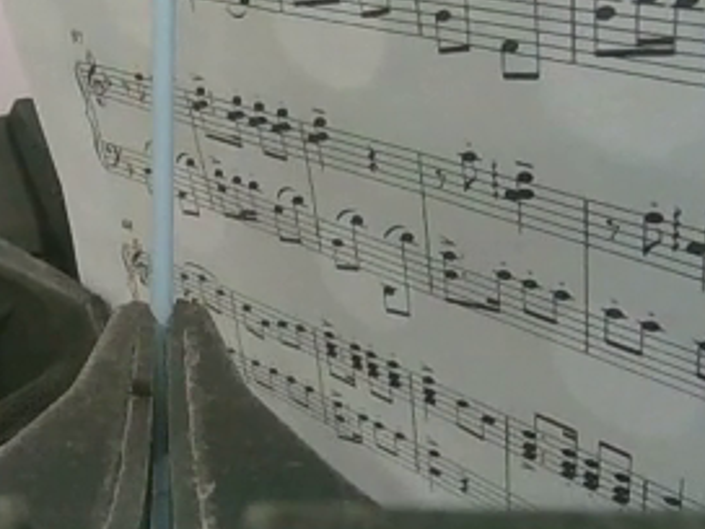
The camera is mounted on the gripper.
Are the camera and the surface at x=682, y=294 less than 0.2 m apart? Write 1 for yes and 0 for no.

1

Camera-wise, the surface at x=151, y=387 or the surface at x=519, y=361, which is closer?

the surface at x=151, y=387

Estimate the distance between the camera and the surface at x=558, y=278.

around 0.148 m

How far are the surface at x=682, y=294 and the surface at x=558, y=278 from each other?

around 0.018 m

How far from the surface at x=151, y=387 is the surface at x=519, y=361?

around 0.070 m

Camera-to-surface at x=263, y=356 range?

around 0.208 m

